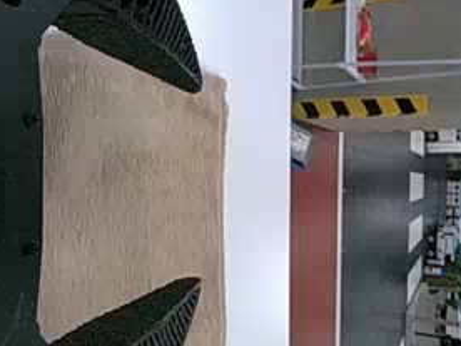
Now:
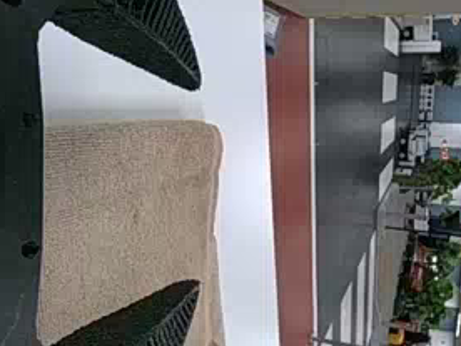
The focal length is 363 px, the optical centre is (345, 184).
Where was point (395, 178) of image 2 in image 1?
[423, 277]
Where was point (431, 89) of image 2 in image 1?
[458, 185]
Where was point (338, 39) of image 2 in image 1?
[365, 145]
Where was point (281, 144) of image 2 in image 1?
[307, 251]
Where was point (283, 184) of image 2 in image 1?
[307, 292]
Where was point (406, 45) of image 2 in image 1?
[432, 147]
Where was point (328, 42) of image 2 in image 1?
[356, 150]
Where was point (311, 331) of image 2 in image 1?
out of view
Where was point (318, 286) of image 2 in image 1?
out of view
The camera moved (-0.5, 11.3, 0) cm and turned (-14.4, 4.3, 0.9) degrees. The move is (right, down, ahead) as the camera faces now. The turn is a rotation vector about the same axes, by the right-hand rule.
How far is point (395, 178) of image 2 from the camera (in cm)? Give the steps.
Same point in image 1: (423, 277)
Lens distortion: small
Corrected for the turn = (423, 277) rotated by (14.4, -4.3, -0.9) degrees = (394, 182)
Disparity in y = 182 - 178 = 4 px, too small to triangulate
Depth by eye ~ 865.8 cm
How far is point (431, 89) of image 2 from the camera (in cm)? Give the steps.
Same point in image 1: (458, 185)
Lens distortion: small
Corrected for the turn = (458, 185) rotated by (14.4, -4.3, -0.9) degrees = (431, 91)
Disparity in y = 91 - 89 = 2 px, too small to triangulate
Depth by eye ~ 1345.5 cm
